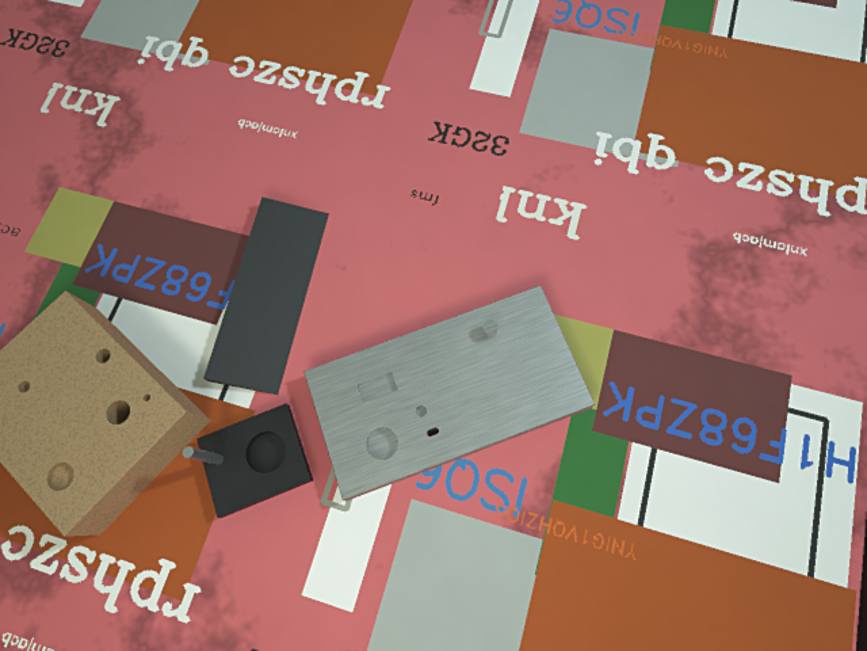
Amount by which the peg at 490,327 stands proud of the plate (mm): 8
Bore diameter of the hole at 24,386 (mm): 8
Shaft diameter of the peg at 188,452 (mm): 7
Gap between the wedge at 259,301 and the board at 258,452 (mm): 10
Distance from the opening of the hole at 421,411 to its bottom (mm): 4
